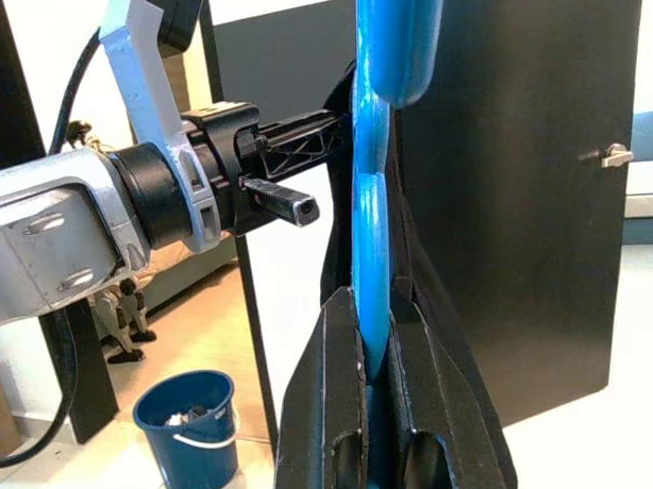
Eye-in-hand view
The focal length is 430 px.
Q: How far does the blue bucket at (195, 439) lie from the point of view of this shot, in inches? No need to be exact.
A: 41
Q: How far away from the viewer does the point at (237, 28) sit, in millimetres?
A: 967
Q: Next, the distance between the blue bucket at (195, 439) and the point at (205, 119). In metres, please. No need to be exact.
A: 1.04
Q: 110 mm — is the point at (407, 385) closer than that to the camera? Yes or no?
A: yes
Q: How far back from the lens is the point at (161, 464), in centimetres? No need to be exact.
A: 107
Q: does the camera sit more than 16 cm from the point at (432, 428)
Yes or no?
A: no
